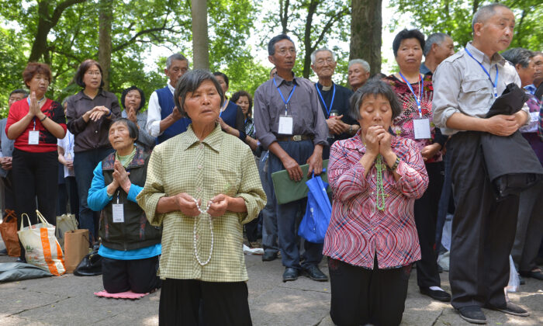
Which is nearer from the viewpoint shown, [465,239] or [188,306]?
[188,306]

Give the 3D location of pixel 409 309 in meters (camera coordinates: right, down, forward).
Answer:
(1.11, 1.17, 3.53)

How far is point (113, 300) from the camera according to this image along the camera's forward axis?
402cm

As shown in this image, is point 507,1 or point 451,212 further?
point 507,1

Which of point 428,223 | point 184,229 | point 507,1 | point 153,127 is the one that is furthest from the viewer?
point 507,1

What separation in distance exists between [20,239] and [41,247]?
0.31m

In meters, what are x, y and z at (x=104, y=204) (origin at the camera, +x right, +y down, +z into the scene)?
(-1.62, 0.40, 4.25)

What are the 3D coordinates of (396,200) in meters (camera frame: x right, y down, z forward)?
(0.88, 0.26, 3.09)

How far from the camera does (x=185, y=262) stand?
249 centimetres

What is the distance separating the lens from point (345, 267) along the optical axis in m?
3.11

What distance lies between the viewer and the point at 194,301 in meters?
2.65

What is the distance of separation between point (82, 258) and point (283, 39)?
3400 millimetres

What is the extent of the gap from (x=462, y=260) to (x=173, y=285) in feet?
7.21

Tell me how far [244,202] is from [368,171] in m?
1.05

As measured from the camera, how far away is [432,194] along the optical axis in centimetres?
403

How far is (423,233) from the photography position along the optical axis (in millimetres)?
3959

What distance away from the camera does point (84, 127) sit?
5.46 meters

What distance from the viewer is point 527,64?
4.73 metres

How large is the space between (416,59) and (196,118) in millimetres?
2514

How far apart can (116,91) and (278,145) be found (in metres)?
15.5

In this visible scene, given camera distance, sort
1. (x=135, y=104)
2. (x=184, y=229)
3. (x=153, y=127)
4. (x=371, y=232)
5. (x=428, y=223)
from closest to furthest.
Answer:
(x=184, y=229) → (x=371, y=232) → (x=428, y=223) → (x=153, y=127) → (x=135, y=104)

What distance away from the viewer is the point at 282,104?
15.4ft
